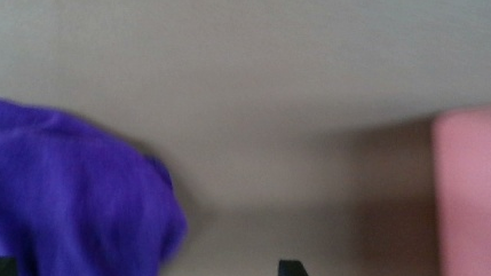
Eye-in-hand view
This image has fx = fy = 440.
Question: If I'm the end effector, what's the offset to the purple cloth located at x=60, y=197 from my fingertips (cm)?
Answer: left by 5.5, up by 0.1, forward by 8.1

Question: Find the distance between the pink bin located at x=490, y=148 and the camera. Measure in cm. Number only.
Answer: 21.1

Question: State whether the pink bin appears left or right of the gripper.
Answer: right

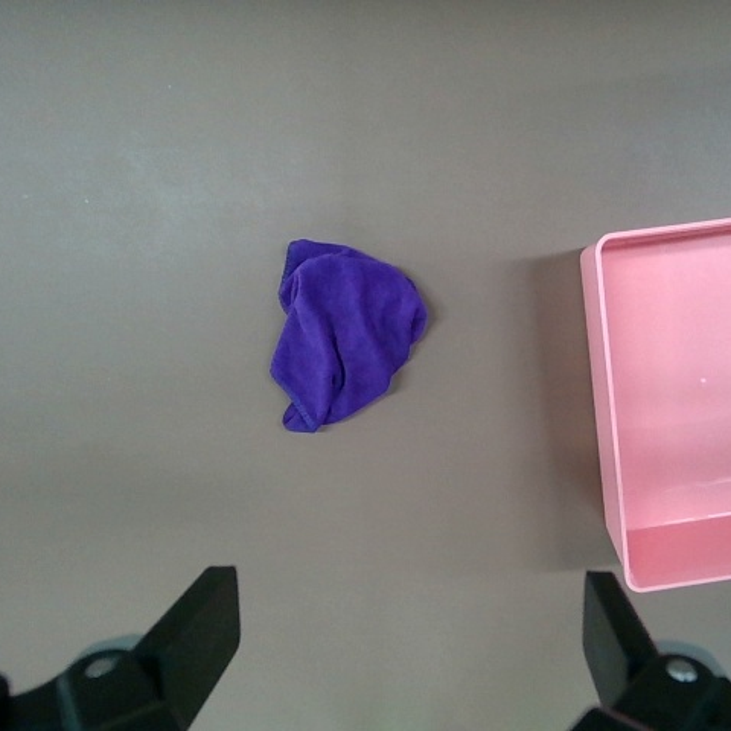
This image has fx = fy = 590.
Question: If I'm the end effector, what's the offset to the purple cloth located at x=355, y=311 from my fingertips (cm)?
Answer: left by 7.9, up by 6.7, forward by 39.5

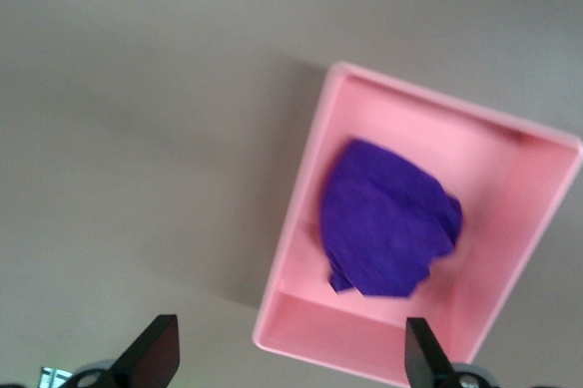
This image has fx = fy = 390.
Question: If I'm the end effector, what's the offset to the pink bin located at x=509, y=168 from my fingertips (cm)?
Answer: right by 23.9, up by 4.5, forward by 30.3

